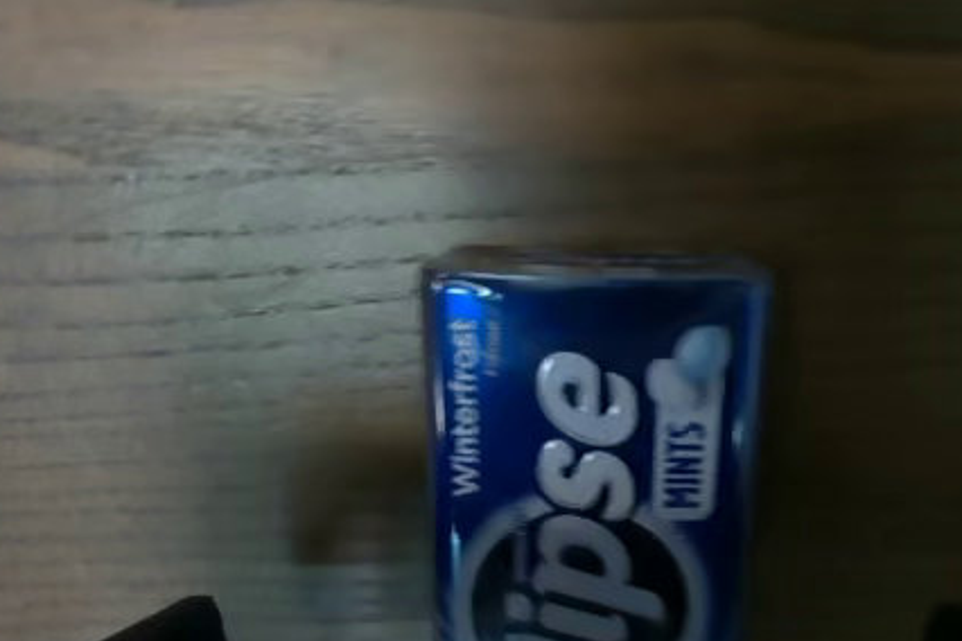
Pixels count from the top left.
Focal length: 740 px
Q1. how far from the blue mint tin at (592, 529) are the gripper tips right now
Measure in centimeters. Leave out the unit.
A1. 2.2

